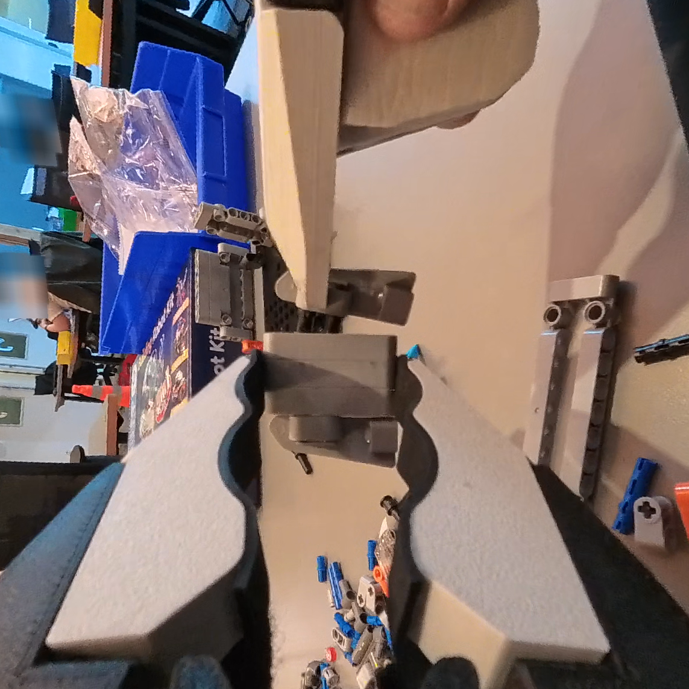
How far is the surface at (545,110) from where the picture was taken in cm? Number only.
20.4
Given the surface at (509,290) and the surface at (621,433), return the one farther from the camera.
surface at (509,290)
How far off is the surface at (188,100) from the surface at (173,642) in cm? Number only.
58.5
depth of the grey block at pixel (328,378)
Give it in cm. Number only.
13.7
